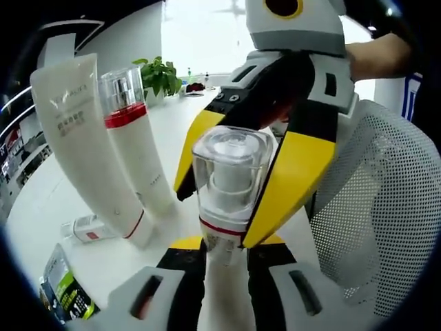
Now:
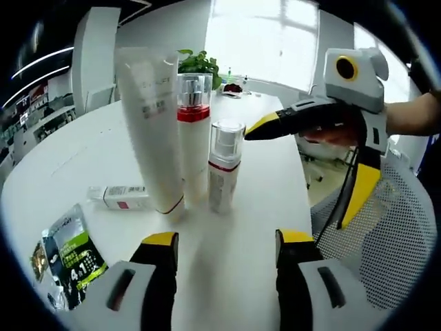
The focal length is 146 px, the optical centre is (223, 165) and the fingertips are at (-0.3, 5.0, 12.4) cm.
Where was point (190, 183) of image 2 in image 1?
[147, 196]
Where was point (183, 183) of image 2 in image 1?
[139, 197]
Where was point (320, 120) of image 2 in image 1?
[274, 89]
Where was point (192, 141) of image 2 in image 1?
[131, 147]
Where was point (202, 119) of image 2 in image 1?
[136, 119]
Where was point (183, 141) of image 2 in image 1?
[121, 150]
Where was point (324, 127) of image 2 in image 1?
[282, 99]
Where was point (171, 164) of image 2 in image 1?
[111, 181]
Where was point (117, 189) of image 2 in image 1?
[84, 220]
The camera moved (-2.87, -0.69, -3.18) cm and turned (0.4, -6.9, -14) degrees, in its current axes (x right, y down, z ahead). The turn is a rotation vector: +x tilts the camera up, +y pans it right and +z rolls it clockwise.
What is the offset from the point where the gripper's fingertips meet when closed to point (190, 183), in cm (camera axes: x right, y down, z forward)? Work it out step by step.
Same point in image 1: (147, 196)
Lens distortion: too large to triangulate
Depth by eye: about 18.4 cm
Right of the camera: about -4.3 cm
Down from the camera: about 2.4 cm
From the fingertips = (right, down, depth) - fingertips = (-4.3, 2.4, 18.4) - (-0.3, 5.0, 12.4) = (-4.0, -2.6, 6.0) cm
Between the fingers? no
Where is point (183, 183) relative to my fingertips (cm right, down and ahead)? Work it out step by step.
Same point in image 1: (139, 197)
Lens distortion: too large to triangulate
Depth by eye: about 18.3 cm
Right of the camera: about -5.2 cm
Down from the camera: about 2.3 cm
From the fingertips = (right, down, depth) - fingertips = (-5.2, 2.3, 18.3) - (-0.3, 5.0, 12.4) = (-4.9, -2.7, 5.9) cm
Between the fingers? no
